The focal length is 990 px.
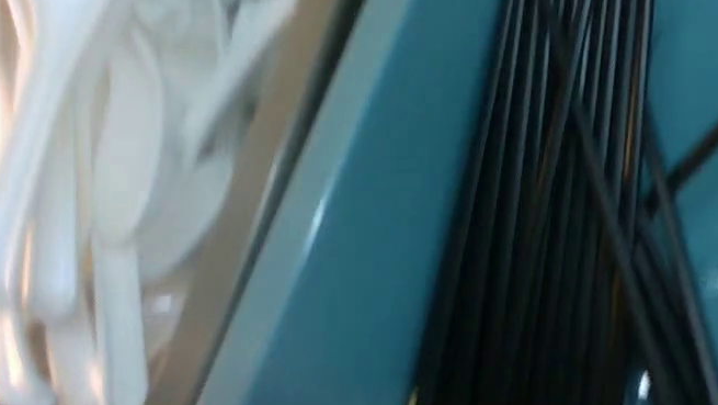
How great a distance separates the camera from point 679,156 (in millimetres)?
347

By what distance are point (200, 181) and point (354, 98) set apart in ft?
0.21

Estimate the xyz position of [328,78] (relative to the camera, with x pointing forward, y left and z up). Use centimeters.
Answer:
(31.2, 0.9, 3.8)

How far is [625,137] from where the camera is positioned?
0.31 metres

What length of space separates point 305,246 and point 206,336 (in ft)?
0.13

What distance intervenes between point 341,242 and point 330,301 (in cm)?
1.9

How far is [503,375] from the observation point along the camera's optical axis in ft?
1.07

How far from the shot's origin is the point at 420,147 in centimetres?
31.8

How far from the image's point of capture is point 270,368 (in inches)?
11.50

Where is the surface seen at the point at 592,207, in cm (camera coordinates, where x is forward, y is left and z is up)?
(31.6, -7.5, -0.1)

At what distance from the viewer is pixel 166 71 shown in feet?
1.14

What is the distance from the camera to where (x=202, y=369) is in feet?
0.98

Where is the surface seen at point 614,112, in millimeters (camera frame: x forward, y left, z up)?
(315, -82, 29)

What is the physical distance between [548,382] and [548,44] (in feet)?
0.37

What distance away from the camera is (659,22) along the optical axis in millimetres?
366

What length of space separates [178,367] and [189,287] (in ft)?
0.11

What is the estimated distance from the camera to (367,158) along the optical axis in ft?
0.99

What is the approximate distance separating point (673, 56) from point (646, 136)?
6.1 centimetres
